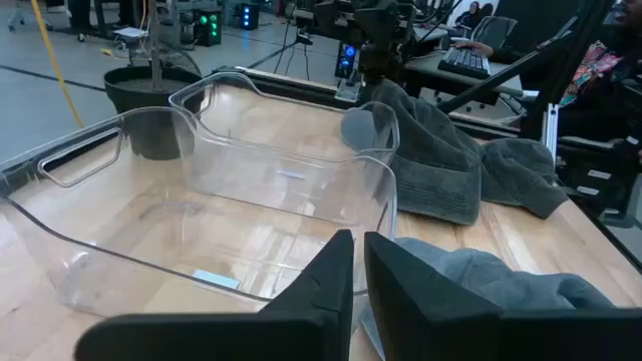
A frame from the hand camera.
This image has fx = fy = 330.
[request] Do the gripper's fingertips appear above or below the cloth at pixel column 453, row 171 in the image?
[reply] below
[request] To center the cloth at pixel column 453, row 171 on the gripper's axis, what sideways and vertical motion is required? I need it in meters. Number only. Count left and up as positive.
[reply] -0.157, -0.073
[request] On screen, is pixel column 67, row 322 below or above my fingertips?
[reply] below
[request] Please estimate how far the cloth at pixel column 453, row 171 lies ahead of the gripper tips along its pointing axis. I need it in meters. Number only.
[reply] 0.302
